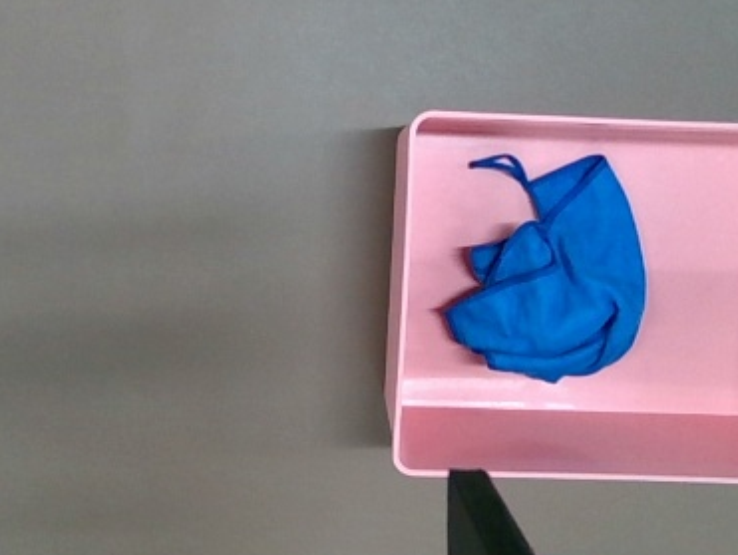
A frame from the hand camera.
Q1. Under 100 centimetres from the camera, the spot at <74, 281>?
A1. yes

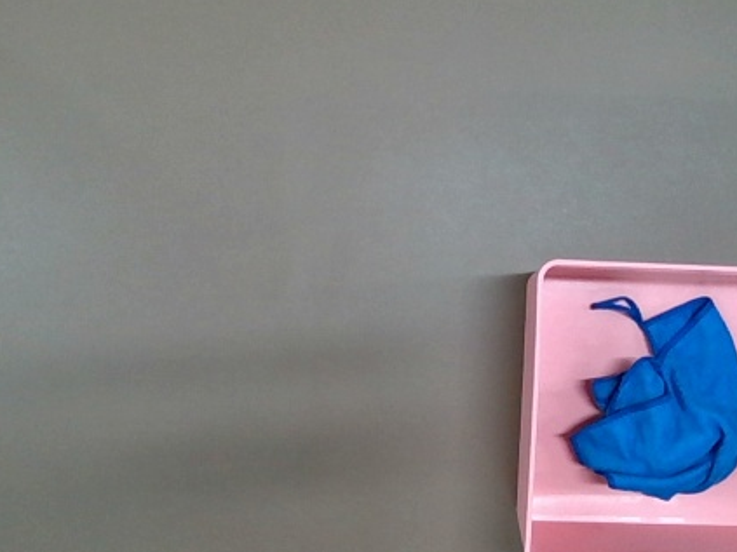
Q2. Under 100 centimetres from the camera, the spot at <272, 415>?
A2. yes

